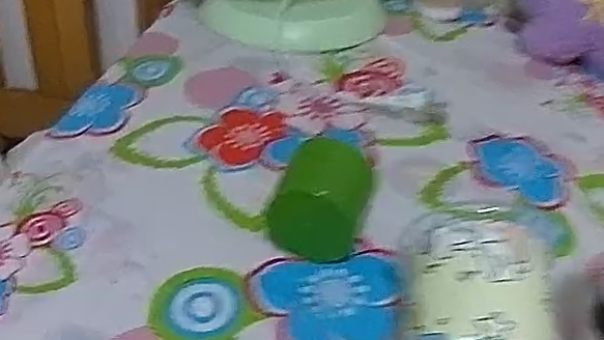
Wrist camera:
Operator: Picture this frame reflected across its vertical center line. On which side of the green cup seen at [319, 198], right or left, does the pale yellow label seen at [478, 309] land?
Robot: Left.
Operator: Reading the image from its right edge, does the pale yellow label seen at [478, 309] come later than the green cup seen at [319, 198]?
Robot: No.
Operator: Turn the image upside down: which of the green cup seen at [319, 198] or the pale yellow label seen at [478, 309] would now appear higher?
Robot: The pale yellow label.
